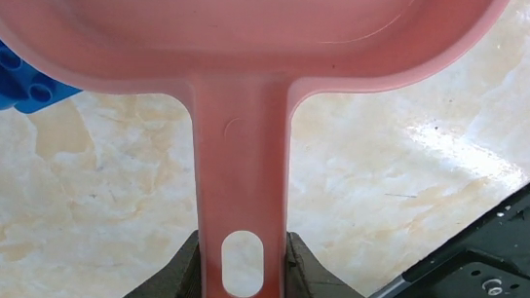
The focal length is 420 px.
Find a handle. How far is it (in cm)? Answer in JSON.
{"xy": [241, 113], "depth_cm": 11.5}
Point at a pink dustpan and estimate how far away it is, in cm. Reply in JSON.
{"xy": [235, 32], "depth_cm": 12.7}
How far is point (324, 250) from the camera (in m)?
0.281
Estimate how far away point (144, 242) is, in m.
0.269
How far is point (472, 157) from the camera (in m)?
0.223
